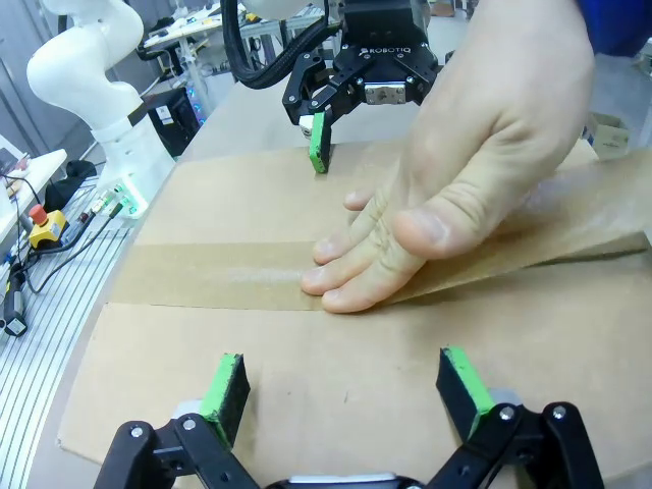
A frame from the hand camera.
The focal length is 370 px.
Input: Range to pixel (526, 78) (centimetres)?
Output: Around 10.7 centimetres
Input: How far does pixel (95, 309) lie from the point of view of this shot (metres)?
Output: Around 0.347 metres
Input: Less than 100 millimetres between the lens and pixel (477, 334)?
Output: No
